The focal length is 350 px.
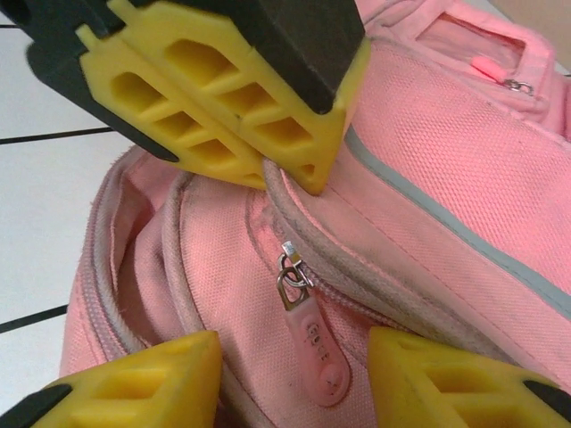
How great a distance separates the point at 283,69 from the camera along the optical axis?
61 millimetres

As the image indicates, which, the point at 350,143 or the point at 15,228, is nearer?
the point at 350,143

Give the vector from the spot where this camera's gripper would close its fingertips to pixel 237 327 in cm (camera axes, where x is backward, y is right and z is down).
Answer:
(-0.2, -1.5, -0.5)

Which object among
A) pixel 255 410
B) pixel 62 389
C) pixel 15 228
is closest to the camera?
pixel 62 389

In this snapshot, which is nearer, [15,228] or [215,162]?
[215,162]

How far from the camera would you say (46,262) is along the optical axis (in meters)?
0.16

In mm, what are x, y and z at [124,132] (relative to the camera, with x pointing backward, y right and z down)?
(-83, -38, -20)

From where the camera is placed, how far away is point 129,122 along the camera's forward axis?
80 millimetres

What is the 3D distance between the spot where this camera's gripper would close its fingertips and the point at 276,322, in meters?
0.008

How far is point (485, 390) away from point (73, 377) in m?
0.08

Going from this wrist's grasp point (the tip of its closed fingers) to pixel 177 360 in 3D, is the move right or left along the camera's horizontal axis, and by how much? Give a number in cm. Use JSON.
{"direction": "left", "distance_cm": 2.5}

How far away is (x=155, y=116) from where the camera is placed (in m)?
0.08

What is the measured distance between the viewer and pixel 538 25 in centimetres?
47.0

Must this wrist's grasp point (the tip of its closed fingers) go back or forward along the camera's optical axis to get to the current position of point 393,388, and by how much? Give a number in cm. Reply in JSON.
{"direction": "back", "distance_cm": 2.1}

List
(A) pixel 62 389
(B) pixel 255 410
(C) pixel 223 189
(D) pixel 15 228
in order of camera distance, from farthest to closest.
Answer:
(D) pixel 15 228 → (C) pixel 223 189 → (B) pixel 255 410 → (A) pixel 62 389

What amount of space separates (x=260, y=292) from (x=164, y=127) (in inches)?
1.97

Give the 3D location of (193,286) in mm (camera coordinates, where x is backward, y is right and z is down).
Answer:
(-101, -26, 20)

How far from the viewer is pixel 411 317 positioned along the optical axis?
0.268ft

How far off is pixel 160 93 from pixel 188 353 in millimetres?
57

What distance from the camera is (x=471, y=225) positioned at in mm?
115

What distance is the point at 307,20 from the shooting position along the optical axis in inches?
2.41

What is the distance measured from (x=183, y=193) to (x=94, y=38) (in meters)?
0.06

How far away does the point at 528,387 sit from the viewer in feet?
0.20

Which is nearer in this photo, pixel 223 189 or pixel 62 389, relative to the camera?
pixel 62 389

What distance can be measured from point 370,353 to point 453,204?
0.06 meters

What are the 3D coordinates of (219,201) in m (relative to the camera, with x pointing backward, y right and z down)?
(-0.114, -0.021, -0.005)
